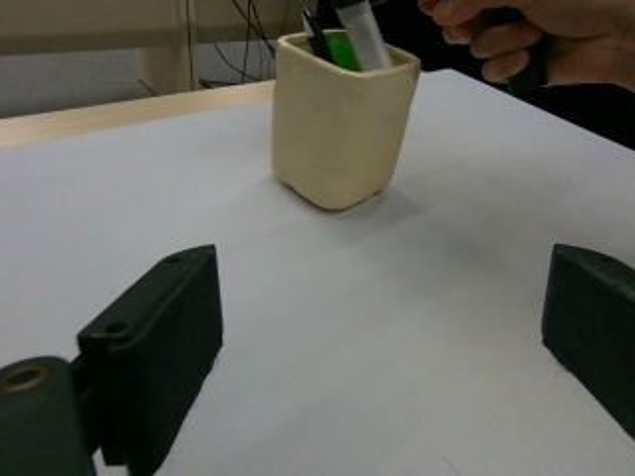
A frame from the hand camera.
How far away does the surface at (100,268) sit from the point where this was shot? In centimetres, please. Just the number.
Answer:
26.4
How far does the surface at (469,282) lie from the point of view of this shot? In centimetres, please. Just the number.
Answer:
29.1
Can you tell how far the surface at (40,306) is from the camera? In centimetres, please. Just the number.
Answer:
23.8
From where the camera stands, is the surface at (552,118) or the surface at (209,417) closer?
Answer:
surface at (209,417)
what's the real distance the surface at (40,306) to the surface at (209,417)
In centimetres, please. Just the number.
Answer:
11.4
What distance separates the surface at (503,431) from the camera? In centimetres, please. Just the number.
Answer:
20.8
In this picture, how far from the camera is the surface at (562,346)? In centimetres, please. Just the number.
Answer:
8.9
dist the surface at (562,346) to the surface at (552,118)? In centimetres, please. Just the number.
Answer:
57.9
